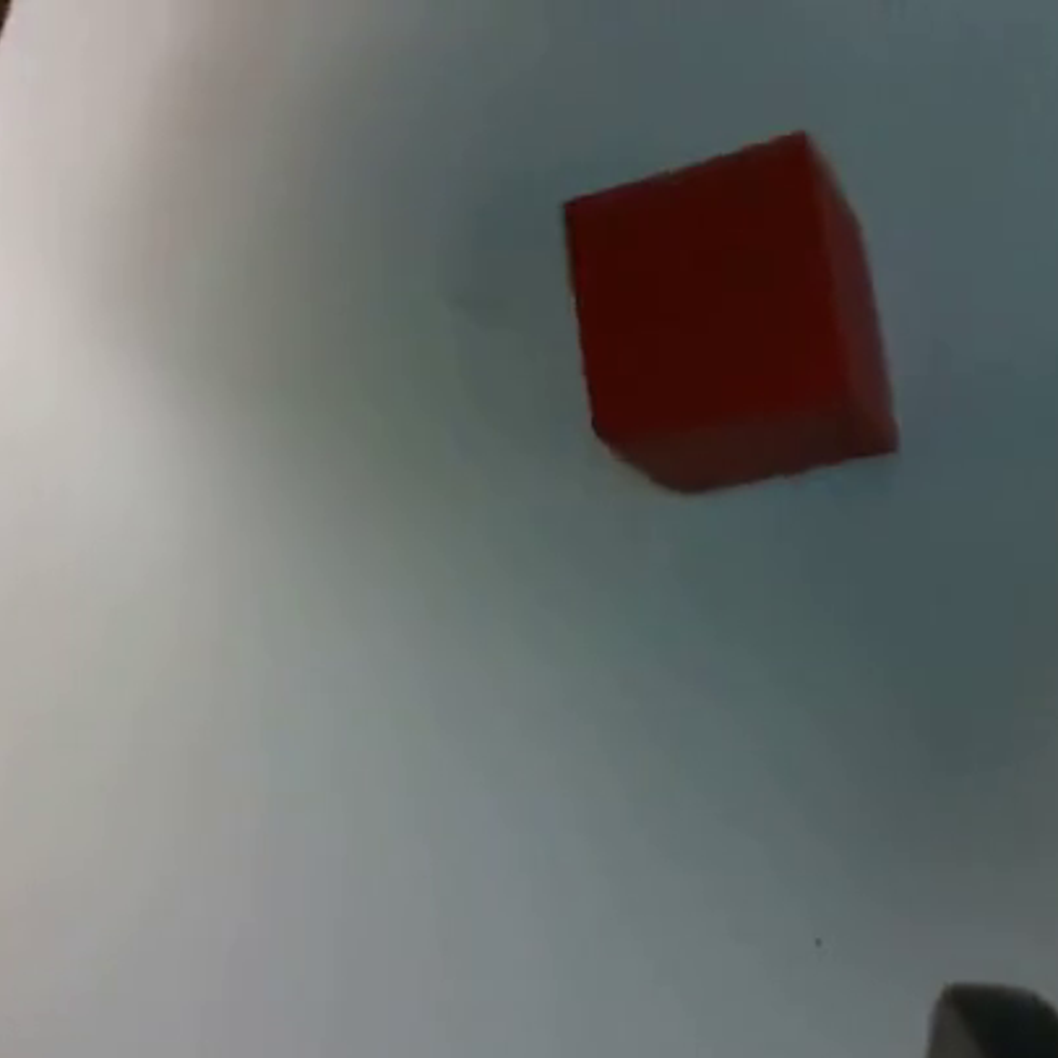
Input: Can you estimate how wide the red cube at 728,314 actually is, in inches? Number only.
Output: 2.4
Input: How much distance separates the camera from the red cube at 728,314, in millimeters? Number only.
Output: 292
